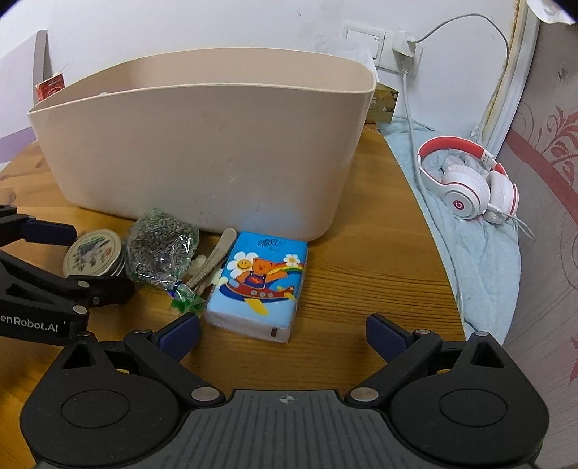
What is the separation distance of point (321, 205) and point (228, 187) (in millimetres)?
60

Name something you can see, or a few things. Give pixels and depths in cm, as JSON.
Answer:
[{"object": "pale blue cloth", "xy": [481, 260], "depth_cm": 35.6}, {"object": "blue tissue pack", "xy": [258, 285], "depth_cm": 15.6}]

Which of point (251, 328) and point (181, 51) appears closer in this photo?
point (251, 328)

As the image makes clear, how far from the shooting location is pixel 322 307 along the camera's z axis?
17.4cm

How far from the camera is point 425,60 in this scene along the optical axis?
1.363 ft

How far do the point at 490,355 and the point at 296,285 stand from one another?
11.4 cm

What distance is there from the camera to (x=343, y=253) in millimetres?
208

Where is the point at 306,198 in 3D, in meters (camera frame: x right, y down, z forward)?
(0.012, -0.033, 0.161)

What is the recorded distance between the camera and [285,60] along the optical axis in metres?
0.25

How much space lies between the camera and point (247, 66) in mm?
262

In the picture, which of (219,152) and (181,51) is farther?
(181,51)

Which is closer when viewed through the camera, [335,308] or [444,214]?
[335,308]

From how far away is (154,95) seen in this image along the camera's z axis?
0.11 m

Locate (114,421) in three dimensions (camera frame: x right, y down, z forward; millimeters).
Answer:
(-36, 36, 41)

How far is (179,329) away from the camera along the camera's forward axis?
0.355 feet

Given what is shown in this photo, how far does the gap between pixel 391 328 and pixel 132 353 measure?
104mm

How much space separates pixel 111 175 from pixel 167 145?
6.7 centimetres

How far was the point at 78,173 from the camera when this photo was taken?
16.9 cm
